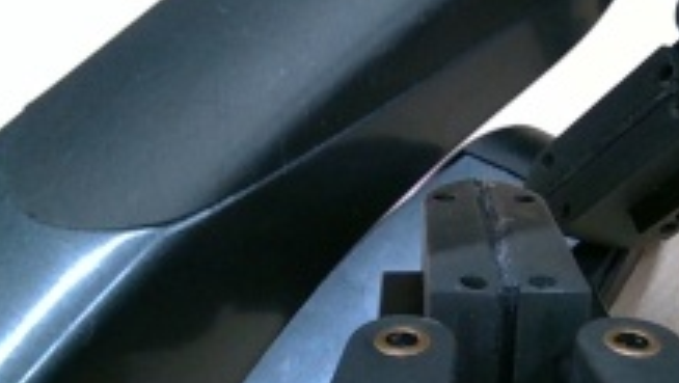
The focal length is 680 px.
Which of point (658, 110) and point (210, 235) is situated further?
point (658, 110)

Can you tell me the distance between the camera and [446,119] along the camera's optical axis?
7.8 centimetres

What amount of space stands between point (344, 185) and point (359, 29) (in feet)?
0.053

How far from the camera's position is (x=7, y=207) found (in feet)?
0.224

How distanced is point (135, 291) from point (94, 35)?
21.3cm

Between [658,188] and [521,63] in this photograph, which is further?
[658,188]

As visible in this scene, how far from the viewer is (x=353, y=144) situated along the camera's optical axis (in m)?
0.072

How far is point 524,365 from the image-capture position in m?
0.078

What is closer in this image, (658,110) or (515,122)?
(658,110)

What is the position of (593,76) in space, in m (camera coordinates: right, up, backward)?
(0.074, 0.034, -0.191)

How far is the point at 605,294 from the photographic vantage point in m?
0.130

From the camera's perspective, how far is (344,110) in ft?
0.228

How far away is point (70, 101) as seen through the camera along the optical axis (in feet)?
0.238

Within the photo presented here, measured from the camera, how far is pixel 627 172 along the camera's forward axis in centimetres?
11.1

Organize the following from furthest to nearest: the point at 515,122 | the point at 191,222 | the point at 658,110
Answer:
the point at 515,122
the point at 658,110
the point at 191,222

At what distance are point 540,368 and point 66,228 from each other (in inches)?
2.09

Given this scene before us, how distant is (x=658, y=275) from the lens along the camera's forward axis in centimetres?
14.4

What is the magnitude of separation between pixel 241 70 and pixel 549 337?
0.046 metres

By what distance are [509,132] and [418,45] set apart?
98mm

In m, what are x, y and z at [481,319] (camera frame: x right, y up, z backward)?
(0.017, -0.015, -0.078)

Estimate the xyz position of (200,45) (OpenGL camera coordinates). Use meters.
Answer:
(-0.014, 0.015, -0.072)

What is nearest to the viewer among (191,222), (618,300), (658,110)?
(191,222)
